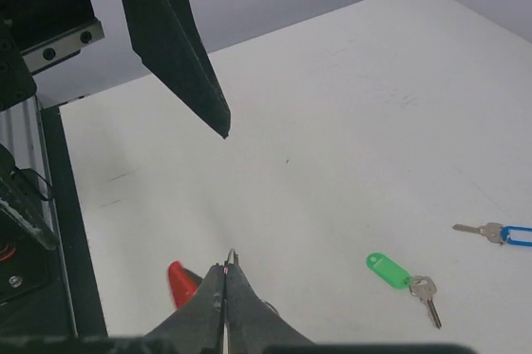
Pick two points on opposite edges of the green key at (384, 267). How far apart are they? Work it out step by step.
Physical span: about 4.6 cm
Edges: (369, 256), (408, 285)
Span in pixels = sqrt((408 - 369)^2 + (285 - 256)^2) = 49 px
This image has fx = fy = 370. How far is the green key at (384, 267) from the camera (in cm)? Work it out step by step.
Distance from the camera = focal length * physical span / span in pixels = 370 * 4.6 / 49 = 34.7 cm
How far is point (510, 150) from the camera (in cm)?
44.4
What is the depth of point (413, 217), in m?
0.410
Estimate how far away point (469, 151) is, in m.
0.450
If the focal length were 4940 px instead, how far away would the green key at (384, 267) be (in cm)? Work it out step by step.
Distance from the camera = focal length * physical span / span in pixels = 4940 * 4.6 / 49 = 463.8 cm
